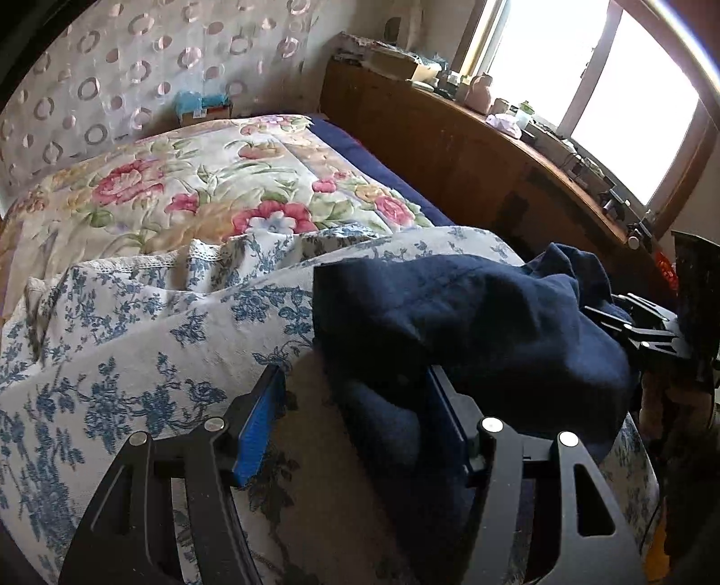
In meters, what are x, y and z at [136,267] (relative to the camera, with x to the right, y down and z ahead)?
(-0.375, -0.063, 0.374)

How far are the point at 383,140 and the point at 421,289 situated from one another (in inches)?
60.75

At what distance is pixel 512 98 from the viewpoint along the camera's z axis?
1.075 metres

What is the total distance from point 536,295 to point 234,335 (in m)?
0.153

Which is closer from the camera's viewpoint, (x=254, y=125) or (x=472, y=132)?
(x=254, y=125)

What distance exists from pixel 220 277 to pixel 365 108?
4.808ft

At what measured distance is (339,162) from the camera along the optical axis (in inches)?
31.09

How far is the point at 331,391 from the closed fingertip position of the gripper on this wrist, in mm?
13

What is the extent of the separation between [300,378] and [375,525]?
82mm

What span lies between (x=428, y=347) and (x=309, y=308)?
73 millimetres

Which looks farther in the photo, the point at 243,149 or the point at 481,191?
the point at 481,191

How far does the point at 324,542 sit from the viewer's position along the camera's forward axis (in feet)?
0.291

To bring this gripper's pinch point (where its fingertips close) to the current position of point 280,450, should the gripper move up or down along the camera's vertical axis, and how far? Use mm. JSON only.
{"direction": "down", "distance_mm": 30}

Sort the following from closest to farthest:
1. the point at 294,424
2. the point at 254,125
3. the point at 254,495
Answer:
the point at 254,495
the point at 294,424
the point at 254,125

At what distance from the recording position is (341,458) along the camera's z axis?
11.5cm

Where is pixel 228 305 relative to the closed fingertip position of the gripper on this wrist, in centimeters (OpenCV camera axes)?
(-7.0, -3.4, 1.6)

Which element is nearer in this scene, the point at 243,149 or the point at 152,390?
the point at 152,390

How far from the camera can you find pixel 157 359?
11.7 centimetres

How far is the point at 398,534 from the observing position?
3.66 inches

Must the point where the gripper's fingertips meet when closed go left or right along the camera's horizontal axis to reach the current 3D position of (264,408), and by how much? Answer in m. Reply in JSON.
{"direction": "left", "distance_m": 0.032}

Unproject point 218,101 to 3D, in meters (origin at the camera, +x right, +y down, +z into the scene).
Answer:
(-0.744, -1.117, 1.103)

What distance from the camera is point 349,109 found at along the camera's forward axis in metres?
1.429

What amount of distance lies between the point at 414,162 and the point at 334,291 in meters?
1.412

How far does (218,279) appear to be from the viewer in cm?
41.8

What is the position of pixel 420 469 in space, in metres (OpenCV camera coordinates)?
(0.026, 0.064, 0.093)

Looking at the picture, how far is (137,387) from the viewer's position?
4.14 inches

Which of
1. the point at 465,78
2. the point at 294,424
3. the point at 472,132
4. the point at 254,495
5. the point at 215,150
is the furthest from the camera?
the point at 465,78
